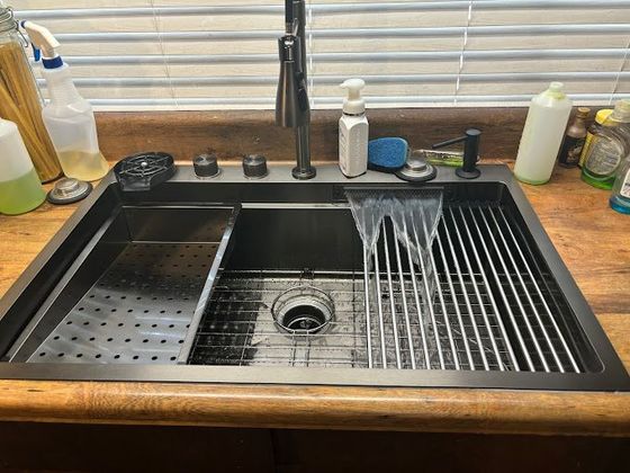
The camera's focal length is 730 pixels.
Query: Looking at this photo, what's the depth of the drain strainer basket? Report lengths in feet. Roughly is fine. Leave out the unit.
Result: 4
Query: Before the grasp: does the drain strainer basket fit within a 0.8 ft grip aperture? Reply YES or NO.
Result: YES.
